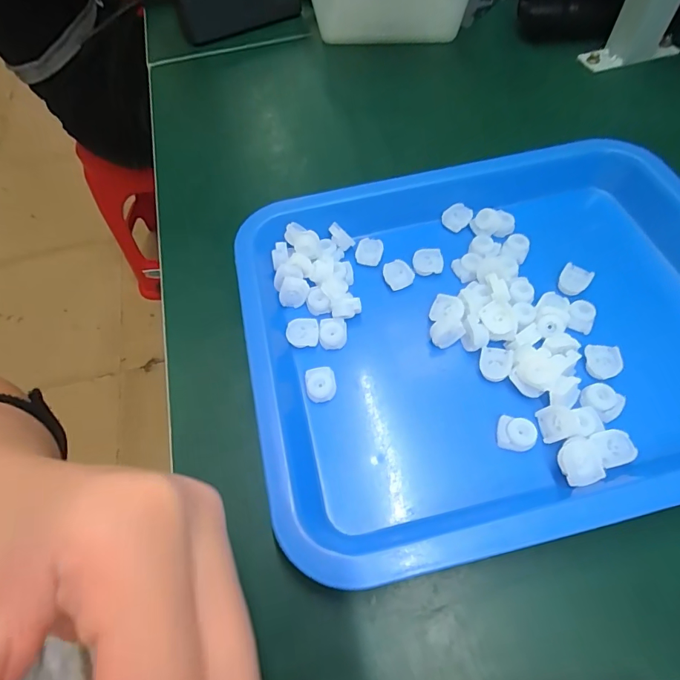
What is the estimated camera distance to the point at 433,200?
0.29 m

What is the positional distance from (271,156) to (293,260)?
5.61 inches

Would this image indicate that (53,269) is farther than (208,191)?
Yes

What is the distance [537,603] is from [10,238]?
172.0 cm

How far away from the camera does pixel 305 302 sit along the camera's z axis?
26.2cm

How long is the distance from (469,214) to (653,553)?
213 millimetres

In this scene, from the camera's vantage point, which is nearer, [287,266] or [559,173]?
[287,266]

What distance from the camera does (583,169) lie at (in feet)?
0.94

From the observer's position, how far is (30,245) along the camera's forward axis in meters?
1.36

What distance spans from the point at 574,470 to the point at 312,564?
0.12 m

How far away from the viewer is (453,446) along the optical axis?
0.21m

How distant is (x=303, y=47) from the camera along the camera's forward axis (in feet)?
1.44

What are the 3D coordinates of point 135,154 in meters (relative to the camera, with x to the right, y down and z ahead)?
(-0.376, -0.340, 0.774)

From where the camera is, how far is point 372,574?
0.540 ft

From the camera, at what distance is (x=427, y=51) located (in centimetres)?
43.1

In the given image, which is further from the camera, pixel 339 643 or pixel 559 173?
pixel 559 173

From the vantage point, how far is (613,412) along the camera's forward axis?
21.2 centimetres

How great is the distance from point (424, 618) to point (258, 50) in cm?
50.2

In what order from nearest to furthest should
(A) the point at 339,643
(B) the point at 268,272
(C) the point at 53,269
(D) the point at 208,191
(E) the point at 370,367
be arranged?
(A) the point at 339,643 → (E) the point at 370,367 → (B) the point at 268,272 → (D) the point at 208,191 → (C) the point at 53,269

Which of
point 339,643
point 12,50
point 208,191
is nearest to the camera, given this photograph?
point 339,643

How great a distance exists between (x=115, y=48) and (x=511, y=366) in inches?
25.50

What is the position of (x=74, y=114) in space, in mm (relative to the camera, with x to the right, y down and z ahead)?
(-453, -384, 719)

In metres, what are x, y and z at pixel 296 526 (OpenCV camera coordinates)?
(-0.018, 0.077, 0.174)
